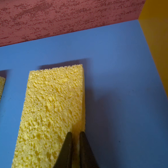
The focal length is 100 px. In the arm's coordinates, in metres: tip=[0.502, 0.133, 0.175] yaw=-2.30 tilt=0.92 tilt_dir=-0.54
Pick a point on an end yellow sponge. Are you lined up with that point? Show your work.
End yellow sponge: at (53, 103)
Going straight down, the gripper lands at: (76, 136)
Error right in the picture ≈ -0.021 m
Error up in the picture ≈ 0.031 m
Picture right, in the arm's axes = (cos(yaw), sin(yaw)) = (cos(-2.30), sin(-2.30)) = (-0.666, -0.746)
Picture up, in the arm's axes = (-sin(yaw), cos(yaw)) = (0.746, -0.666)
Move = error right · picture right + error up · picture up = -0.021 · (-0.666, -0.746) + 0.031 · (0.746, -0.666) = (0.037, -0.005) m
New position = tip + move = (0.502, 0.133) + (0.037, -0.005) = (0.539, 0.128) m
Distance to move = √(0.037² + (-0.005)²) = 0.037 m
Lined up (within 0.02 m)? 0.037 ≥ 0.02, so no
